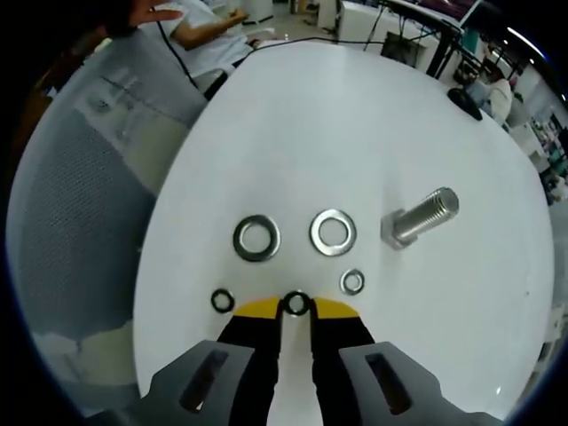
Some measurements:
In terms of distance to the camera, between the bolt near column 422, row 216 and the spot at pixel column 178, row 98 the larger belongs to the spot at pixel column 178, row 98.
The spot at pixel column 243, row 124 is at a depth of 0.18m.
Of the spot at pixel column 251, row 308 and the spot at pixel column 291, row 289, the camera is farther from the spot at pixel column 291, row 289.
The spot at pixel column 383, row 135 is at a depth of 0.17m.
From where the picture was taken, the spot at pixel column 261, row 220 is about 0.14m away.
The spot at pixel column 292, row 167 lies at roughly 0.16m from the camera.
